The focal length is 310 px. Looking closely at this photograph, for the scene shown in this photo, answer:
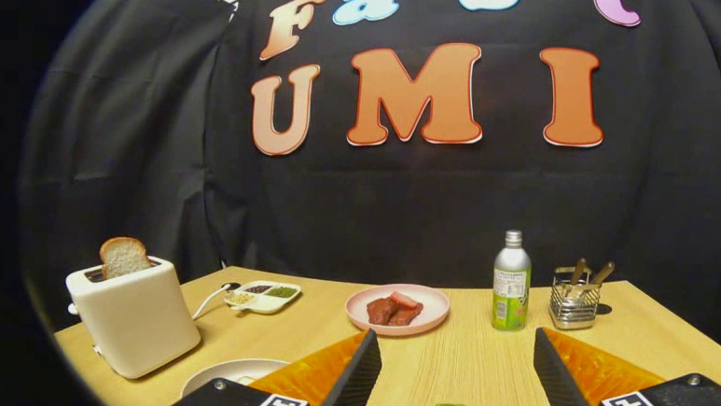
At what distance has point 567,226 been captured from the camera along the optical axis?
63.4cm

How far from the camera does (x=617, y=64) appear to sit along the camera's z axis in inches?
20.45

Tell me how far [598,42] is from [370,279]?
1.041 m

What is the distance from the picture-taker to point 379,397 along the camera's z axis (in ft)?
1.017

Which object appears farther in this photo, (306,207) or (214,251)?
(214,251)

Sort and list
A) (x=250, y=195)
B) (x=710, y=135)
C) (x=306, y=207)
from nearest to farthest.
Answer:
(x=710, y=135) < (x=306, y=207) < (x=250, y=195)

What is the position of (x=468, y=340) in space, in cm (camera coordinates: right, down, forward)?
(15.9, 25.6, 42.6)

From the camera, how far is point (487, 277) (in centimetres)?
73.7

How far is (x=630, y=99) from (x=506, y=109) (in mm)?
356

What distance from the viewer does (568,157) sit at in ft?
2.023

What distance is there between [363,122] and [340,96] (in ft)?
0.445

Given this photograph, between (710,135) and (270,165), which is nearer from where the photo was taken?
(710,135)

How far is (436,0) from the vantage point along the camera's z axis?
74.1 centimetres

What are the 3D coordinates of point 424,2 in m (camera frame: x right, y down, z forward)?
(0.134, -0.723, 0.757)

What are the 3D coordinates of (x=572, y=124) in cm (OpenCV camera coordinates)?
(50.8, -23.5, 60.4)

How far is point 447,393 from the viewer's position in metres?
0.299

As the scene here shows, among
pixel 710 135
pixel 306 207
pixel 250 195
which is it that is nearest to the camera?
pixel 710 135

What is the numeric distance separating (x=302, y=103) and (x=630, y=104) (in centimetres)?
98.4

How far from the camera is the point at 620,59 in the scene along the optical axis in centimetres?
51.2

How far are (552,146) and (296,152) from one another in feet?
2.521

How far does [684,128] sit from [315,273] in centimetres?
123.6

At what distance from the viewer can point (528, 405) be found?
0.238 meters

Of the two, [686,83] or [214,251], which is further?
[214,251]
